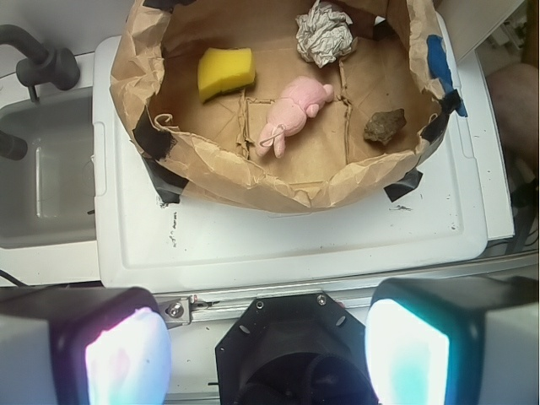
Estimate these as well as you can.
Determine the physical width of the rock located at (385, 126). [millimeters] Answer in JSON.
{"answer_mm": 29}
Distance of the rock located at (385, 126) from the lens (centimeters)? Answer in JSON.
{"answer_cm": 27}
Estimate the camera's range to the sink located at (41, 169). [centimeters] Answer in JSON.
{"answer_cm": 33}
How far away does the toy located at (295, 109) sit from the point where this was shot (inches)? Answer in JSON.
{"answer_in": 10}
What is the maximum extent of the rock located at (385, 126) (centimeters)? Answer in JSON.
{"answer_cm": 4}
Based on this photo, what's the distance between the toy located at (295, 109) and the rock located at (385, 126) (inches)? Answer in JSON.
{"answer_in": 4}
